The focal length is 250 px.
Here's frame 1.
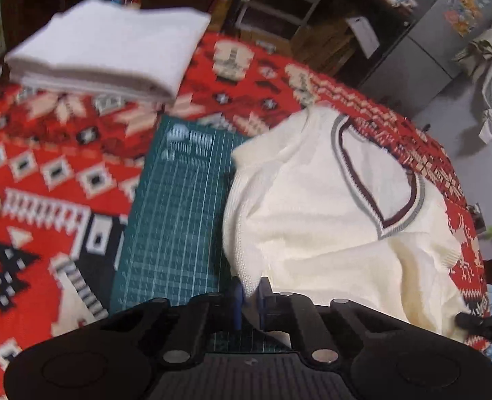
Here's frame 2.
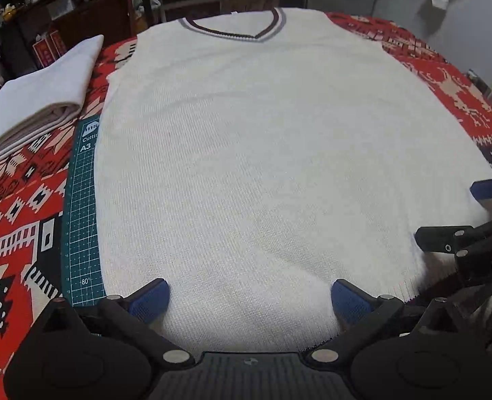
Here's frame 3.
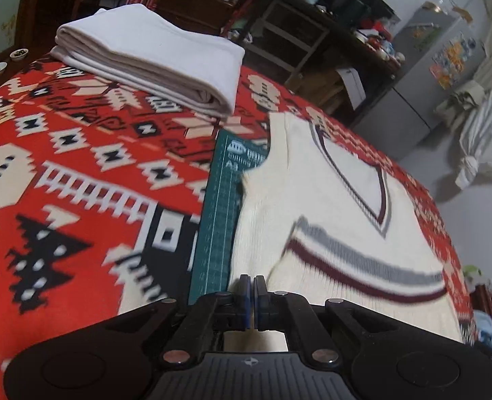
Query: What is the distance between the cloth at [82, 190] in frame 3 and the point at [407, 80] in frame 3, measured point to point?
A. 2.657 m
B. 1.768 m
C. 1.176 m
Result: B
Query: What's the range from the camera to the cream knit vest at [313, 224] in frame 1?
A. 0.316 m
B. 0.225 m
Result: B
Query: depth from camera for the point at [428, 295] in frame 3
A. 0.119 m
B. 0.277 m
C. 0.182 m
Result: B
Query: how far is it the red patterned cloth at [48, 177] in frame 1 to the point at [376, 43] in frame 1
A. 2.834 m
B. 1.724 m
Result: B
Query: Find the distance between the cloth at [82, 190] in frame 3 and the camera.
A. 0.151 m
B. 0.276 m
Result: A
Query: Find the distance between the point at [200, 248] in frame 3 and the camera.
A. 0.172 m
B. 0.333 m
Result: A
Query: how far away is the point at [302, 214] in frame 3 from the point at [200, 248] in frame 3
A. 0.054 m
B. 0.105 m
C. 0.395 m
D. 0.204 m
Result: B
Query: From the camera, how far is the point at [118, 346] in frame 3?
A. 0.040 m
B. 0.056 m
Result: B
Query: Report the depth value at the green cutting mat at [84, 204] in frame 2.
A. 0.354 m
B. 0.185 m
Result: B
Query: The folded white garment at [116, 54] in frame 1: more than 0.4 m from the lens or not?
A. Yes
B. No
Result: B
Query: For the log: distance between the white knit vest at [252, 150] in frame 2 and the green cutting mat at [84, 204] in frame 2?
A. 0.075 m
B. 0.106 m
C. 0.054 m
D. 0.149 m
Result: D
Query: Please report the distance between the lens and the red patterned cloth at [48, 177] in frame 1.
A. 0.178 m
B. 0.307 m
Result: A
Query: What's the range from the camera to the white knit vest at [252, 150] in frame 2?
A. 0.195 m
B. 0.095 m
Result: A
